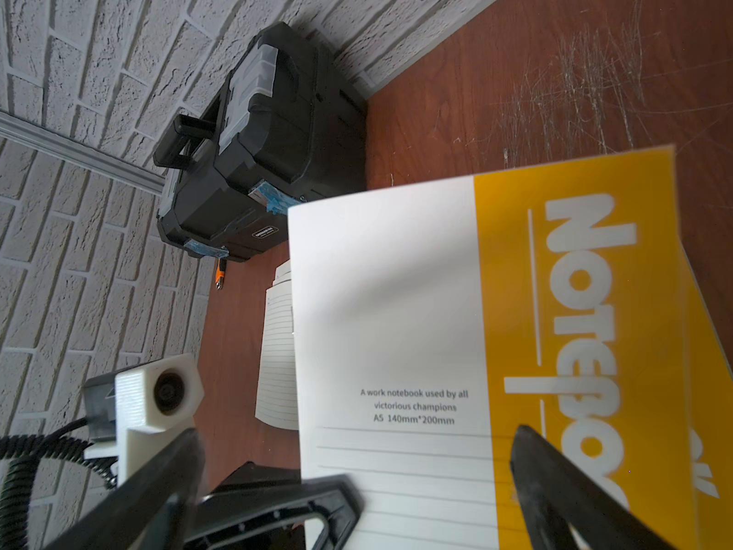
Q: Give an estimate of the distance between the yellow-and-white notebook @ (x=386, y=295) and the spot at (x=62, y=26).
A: My estimate is 0.672 m.
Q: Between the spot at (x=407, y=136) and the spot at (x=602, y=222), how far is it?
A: My estimate is 0.354 m.
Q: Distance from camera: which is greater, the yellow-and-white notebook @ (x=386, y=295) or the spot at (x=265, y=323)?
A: The spot at (x=265, y=323) is farther.
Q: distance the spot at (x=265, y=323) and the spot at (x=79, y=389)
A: I'd say 0.453 m.
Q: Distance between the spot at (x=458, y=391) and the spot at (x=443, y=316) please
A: Roughly 0.029 m.
